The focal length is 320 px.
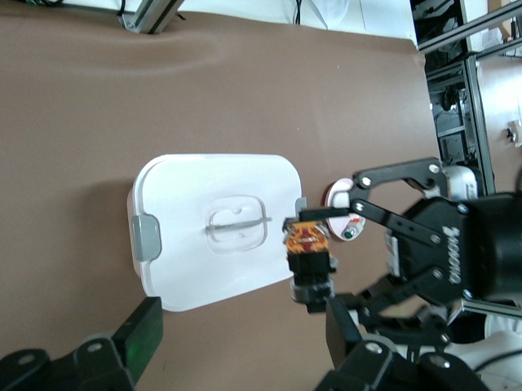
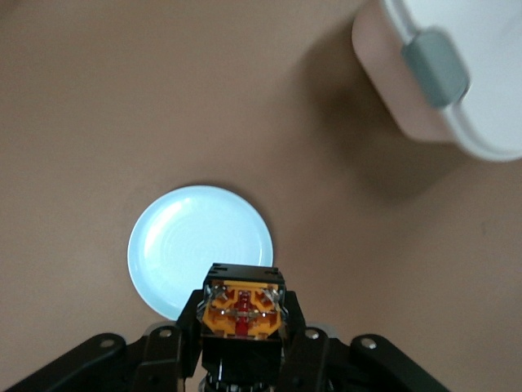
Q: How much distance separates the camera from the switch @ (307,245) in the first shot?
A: 23 cm
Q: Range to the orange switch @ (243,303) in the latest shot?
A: 13 cm
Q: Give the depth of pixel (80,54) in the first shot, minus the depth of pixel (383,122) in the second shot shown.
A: 12 cm
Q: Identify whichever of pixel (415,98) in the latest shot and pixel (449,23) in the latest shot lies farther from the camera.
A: pixel (415,98) in the latest shot
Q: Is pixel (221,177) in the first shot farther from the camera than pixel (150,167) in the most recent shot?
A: yes
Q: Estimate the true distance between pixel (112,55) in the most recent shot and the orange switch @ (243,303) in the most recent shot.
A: 38 cm
